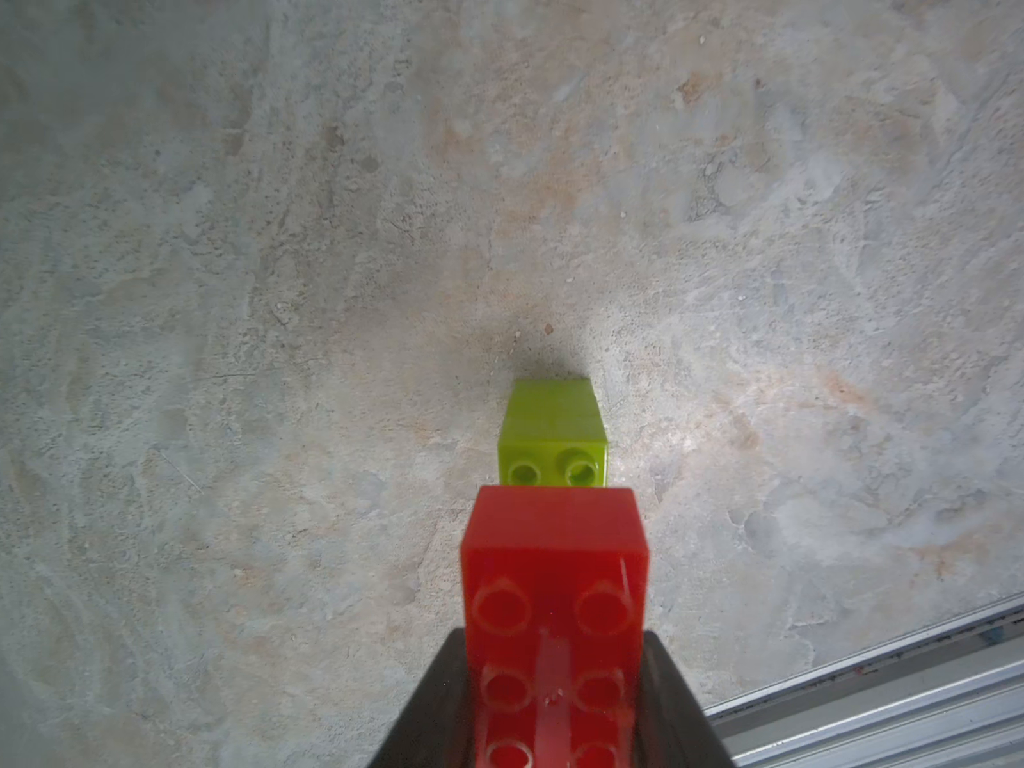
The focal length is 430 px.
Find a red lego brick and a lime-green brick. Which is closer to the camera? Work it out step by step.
Red lego brick: pixel (552, 548), depth ~ 6.6 cm
Lime-green brick: pixel (552, 438), depth ~ 12.3 cm
Compare the depths: 6.6 < 12.3
Closer: red lego brick
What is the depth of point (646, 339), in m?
0.17
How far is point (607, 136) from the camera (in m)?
0.14
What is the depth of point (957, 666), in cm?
22.6
